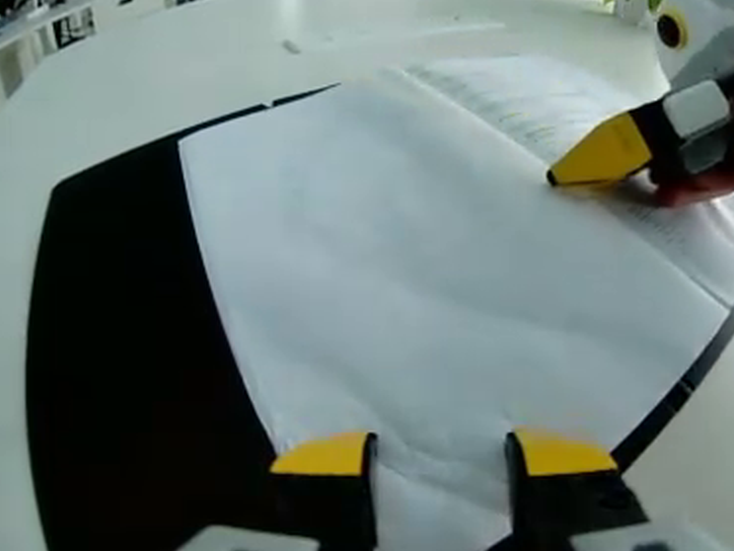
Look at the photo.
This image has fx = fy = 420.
Query: Tell me how far into the scene the spot at 423,419 sits, measured from the camera.
Result: 13.2 cm.
Query: Which has the larger depth value, the spot at 220,188 or the spot at 336,429?
Result: The spot at 220,188.
Query: What's the range from the camera to the spot at 561,111?
Result: 26.2 cm.
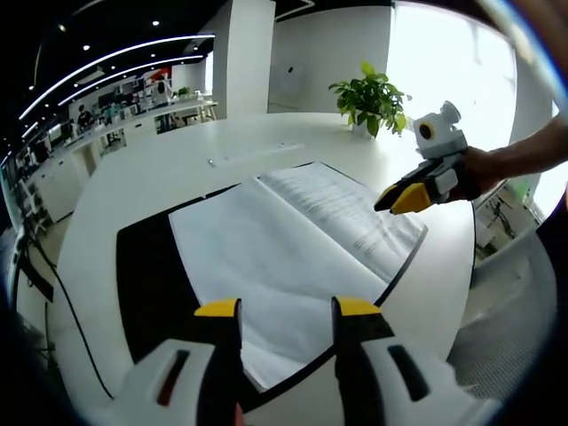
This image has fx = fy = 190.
Query: Tell me how far into the scene the spot at 288,106 sits, measured from the camera.
Result: 303.5 cm.
Query: Which has the larger depth value, the spot at 287,76 or the spot at 347,215?
Result: The spot at 287,76.
Query: What's the range from the camera to the spot at 356,314?
Result: 8.1 cm.
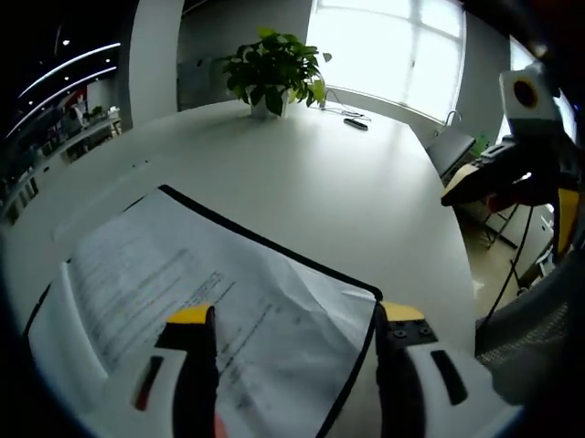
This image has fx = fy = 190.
Query: Tell me how far into the scene the spot at 153,94 sits, measured from the camera.
Result: 158.4 cm.
Query: Which has the larger depth value, the spot at 184,286 or the spot at 225,100?
Result: The spot at 225,100.
Query: What's the range from the camera to the spot at 384,226?
Result: 22.1 cm.
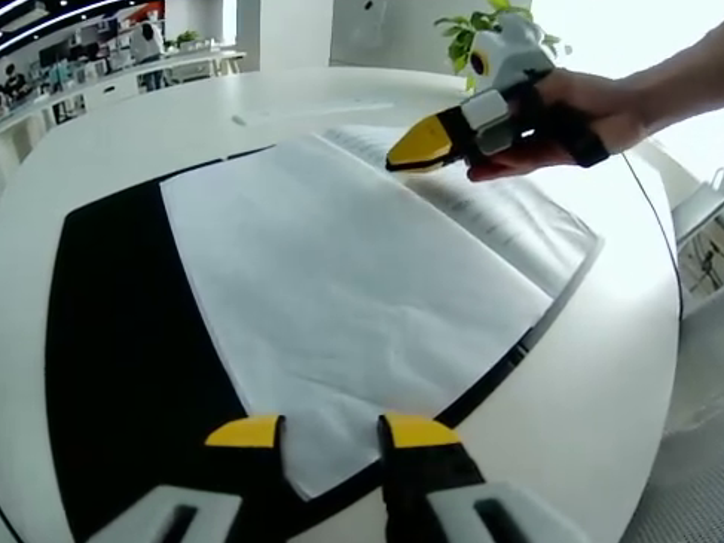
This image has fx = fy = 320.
Query: Tell me how far into the scene the spot at 309,91 sits, measured from the camera.
Result: 58.9 cm.
Query: Which has the larger depth value, the spot at 564,183 or the spot at 262,40?
Result: The spot at 262,40.
Query: What's the range from the camera to the spot at 283,90?
Result: 59.4 cm.
